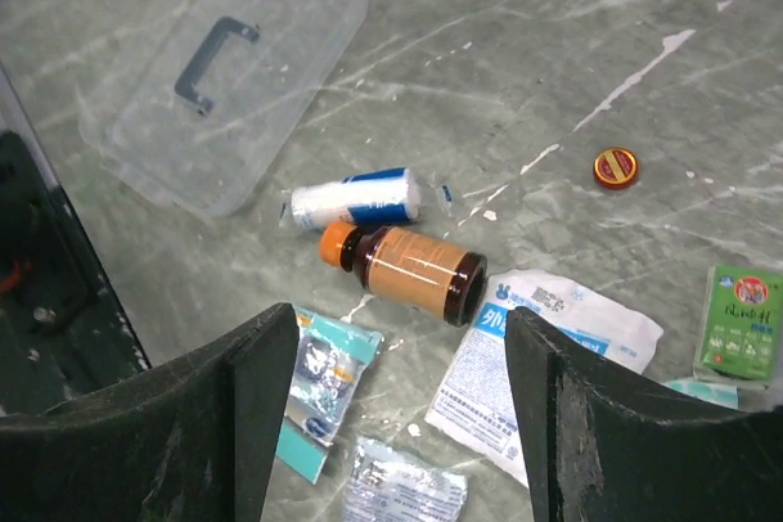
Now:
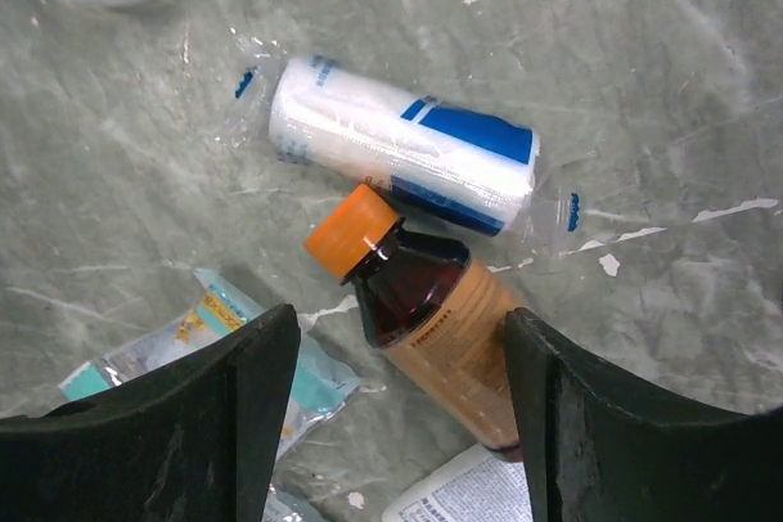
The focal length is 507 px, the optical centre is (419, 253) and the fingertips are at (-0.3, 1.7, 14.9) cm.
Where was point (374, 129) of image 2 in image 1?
[332, 193]
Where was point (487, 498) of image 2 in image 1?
[481, 373]
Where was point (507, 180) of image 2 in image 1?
[397, 186]
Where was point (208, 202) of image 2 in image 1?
[283, 279]
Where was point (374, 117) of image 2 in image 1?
[330, 188]
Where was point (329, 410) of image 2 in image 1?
[369, 361]
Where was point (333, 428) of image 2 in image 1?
[382, 381]
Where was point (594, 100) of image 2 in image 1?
[441, 149]
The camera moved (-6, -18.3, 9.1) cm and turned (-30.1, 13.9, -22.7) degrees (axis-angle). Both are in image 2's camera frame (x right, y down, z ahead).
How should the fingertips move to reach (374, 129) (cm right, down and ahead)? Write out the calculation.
Same point in image 1: (332, 193)
Lens distortion: small
With the camera's turn undone = (332, 193) rotated by (30.1, -13.9, 22.7) degrees = (262, -215)
Parallax in y = -215 - 129 = -344 px
Pixels from centre = -215 - 253 = -468 px
Depth = (focal length × move down - pixels from centre × move ahead) / parallax = (507 × (-18.3) - (-468) × 9.1) / (-344) = (-9278.1 - (-4258.8)) / (-344) = -5019.3 / (-344) = 14.6 cm
Right of the camera = (x - centre x) × depth / focal length = (374 - 419) × 14.6 / 507 = -1.3 cm
Down from the camera = (y - centre y) × depth / focal length = (129 - 253) × 14.6 / 507 = -3.6 cm
Offset = (right, down, depth) - fingertips = (-1.3, -3.6, 14.6) - (-0.3, 1.7, 14.9) = (-1.0, -5.3, -0.3) cm
If I closed now, would that point be between the fingertips? no
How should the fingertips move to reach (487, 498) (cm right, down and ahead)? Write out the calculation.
Same point in image 1: (481, 373)
Lens distortion: small
With the camera's turn undone = (481, 373) rotated by (30.1, -13.9, 22.7) degrees = (360, 96)
Parallax in y = 96 - 498 = -402 px
Pixels from centre = 96 - 253 = -157 px
Depth = (focal length × move down - pixels from centre × move ahead) / parallax = (507 × (-18.3) - (-157) × 9.1) / (-402) = (-9278.1 - (-1428.7)) / (-402) = -7849.4 / (-402) = 19.5 cm
Right of the camera = (x - centre x) × depth / focal length = (487 - 419) × 19.5 / 507 = 2.6 cm
Down from the camera = (y - centre y) × depth / focal length = (498 - 253) × 19.5 / 507 = 9.4 cm
Offset = (right, down, depth) - fingertips = (2.6, 9.4, 19.5) - (-0.3, 1.7, 14.9) = (2.9, 7.7, 4.6) cm
If I closed now, would that point be between the fingertips? no
